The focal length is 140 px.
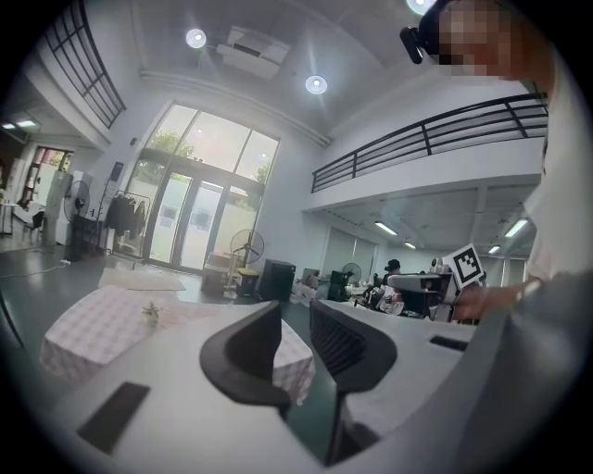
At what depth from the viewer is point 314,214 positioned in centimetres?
421.5

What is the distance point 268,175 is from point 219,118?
88.52 inches

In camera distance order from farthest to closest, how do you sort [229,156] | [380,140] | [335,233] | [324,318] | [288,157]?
1. [335,233]
2. [288,157]
3. [229,156]
4. [380,140]
5. [324,318]

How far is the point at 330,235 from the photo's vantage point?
4.55m

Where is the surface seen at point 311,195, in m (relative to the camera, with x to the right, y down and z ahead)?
(0.534, -1.031, 3.808)

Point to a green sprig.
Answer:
(152, 309)

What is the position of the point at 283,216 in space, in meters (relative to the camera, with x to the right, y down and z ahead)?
(-0.240, -0.438, 3.726)

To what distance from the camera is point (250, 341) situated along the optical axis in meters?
0.07

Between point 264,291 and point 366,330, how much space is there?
10.156 ft

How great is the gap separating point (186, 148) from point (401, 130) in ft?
15.68

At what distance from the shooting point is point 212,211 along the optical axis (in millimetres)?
3153

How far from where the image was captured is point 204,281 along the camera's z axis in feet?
7.75

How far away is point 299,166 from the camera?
397.0 cm

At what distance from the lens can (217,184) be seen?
3.17 m

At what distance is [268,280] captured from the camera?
282.9 centimetres

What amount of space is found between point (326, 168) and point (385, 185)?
7.594 ft

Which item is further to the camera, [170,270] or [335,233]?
[335,233]

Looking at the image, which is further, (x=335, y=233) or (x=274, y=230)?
(x=335, y=233)
